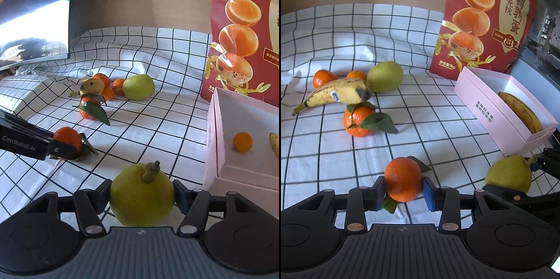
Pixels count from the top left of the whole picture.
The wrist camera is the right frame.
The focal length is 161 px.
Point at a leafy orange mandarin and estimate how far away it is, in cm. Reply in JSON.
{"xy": [402, 179], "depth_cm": 12.8}
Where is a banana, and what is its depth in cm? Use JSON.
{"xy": [335, 94], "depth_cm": 20.2}
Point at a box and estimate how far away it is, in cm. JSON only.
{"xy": [484, 107], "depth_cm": 26.0}
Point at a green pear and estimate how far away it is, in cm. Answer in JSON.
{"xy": [385, 76], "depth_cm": 25.5}
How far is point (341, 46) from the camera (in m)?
0.28
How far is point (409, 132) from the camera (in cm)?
23.4
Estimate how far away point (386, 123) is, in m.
0.19
